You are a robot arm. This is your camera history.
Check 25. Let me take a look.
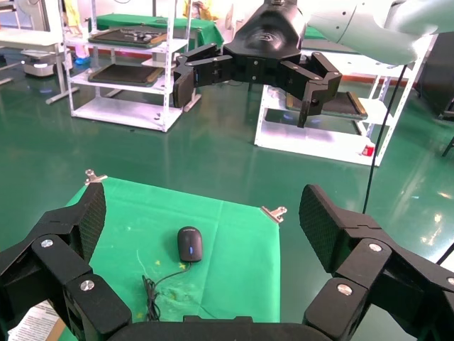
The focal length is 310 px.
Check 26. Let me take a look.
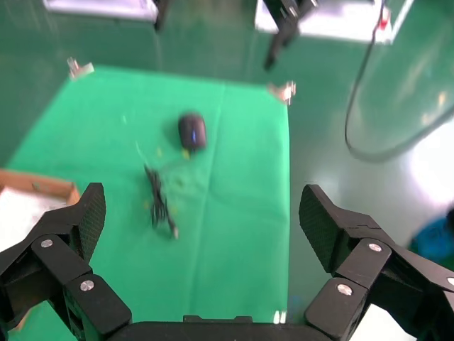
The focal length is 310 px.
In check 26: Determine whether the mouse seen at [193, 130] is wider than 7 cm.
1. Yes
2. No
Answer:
2
